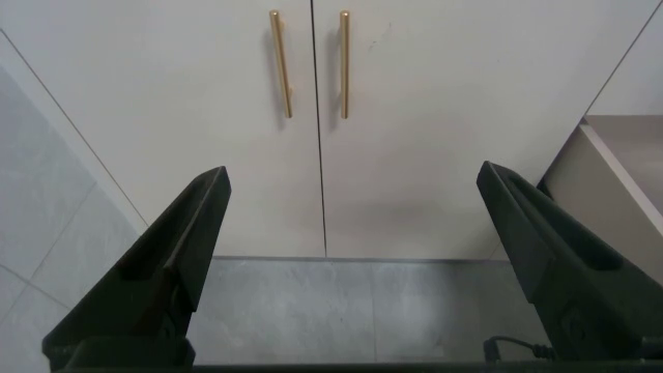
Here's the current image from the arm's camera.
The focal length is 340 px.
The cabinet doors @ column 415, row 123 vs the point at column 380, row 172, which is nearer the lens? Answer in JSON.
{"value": "cabinet doors @ column 415, row 123"}

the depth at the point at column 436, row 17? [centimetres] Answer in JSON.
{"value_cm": 37.7}

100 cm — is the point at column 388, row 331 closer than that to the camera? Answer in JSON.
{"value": true}

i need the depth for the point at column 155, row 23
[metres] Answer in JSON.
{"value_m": 0.396}

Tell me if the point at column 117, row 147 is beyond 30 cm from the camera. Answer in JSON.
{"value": true}

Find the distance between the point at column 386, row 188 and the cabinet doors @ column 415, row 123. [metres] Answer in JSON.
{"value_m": 0.144}

